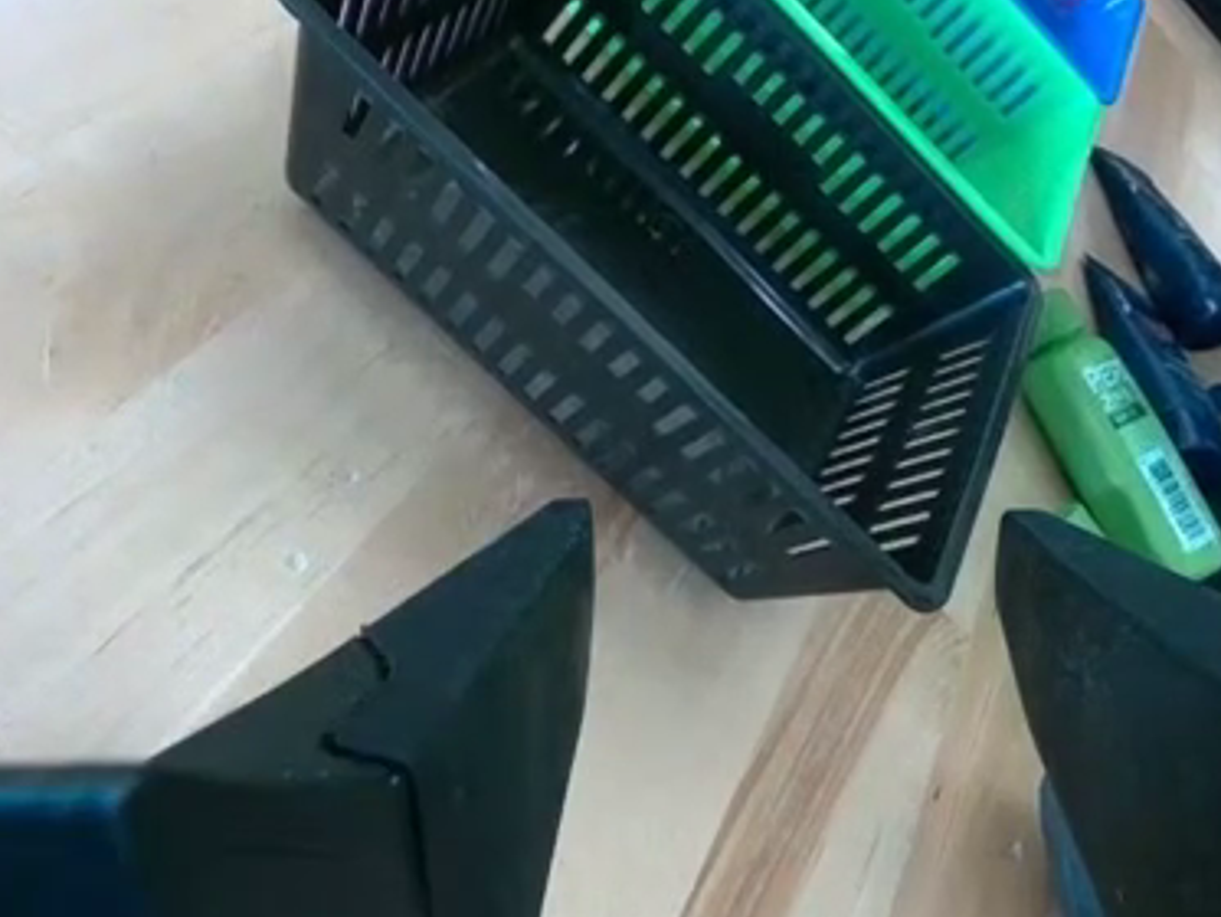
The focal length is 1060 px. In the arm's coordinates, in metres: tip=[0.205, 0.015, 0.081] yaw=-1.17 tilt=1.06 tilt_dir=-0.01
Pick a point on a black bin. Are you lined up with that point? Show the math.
Black bin: pixel (626, 257)
Spot straight below the gripper: (407, 749)
Gap right in the image ≈ 0.040 m
Gap up in the image ≈ 0.127 m
Image right, in the arm's axes = (cos(yaw), sin(yaw)) = (cos(-1.17), sin(-1.17)) = (0.390, -0.921)
Image up, in the arm's axes = (-sin(yaw), cos(yaw)) = (0.921, 0.390)
Move = gap right × image right + gap up × image up = 0.040 × (0.390, -0.921) + 0.127 × (0.921, 0.390) = (0.133, 0.013) m
New position = tip + move = (0.205, 0.015) + (0.133, 0.013) = (0.338, 0.028) m
Length of the move = √(0.133² + 0.013²) = 0.134 m
Lined up (within 0.02 m)? 0.134 ≥ 0.02, so no
